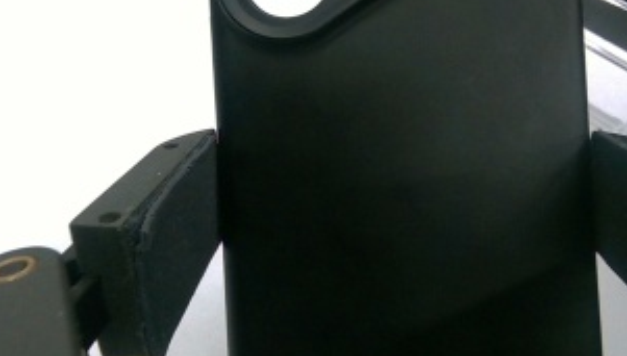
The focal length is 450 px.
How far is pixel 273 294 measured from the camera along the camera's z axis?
0.093 m

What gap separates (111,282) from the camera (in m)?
0.069

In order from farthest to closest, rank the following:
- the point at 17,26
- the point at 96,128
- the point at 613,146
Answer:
the point at 17,26, the point at 96,128, the point at 613,146

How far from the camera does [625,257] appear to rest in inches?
3.01

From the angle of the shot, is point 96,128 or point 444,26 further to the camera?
point 96,128

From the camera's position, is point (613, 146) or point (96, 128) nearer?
point (613, 146)

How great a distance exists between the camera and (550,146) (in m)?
0.083

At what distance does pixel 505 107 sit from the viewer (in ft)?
0.276

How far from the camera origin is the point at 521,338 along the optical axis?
8.3cm

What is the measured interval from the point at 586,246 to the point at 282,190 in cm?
6.0

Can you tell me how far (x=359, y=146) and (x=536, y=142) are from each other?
34 mm

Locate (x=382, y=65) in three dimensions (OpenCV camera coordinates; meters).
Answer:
(0.014, -0.022, 0.088)

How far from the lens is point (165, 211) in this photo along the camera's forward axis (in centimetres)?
7.4

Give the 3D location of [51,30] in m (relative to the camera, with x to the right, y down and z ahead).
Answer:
(-0.153, -0.087, 0.272)

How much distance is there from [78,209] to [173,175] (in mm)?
134

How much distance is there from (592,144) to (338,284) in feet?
0.186

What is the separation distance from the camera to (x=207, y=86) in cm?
26.1

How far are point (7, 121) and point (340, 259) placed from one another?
0.199 m

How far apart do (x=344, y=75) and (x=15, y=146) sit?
7.16 inches

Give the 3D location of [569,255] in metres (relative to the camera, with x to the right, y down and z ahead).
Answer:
(0.049, 0.015, 0.083)

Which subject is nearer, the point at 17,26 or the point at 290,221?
the point at 290,221

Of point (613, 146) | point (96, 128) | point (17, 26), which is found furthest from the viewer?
point (17, 26)

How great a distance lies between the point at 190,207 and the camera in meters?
0.083
